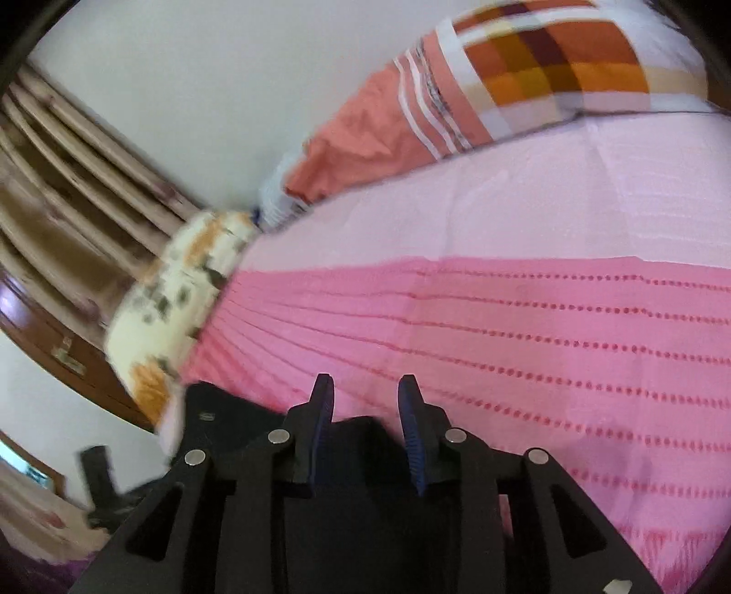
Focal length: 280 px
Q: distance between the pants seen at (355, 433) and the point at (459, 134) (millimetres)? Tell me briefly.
approx 301 millimeters
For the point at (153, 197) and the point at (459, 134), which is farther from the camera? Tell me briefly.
That would be the point at (153, 197).
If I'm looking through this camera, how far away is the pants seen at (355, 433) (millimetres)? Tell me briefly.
The pants seen at (355, 433) sits about 140 millimeters away.
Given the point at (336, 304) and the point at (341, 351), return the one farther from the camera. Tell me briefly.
I think the point at (336, 304).
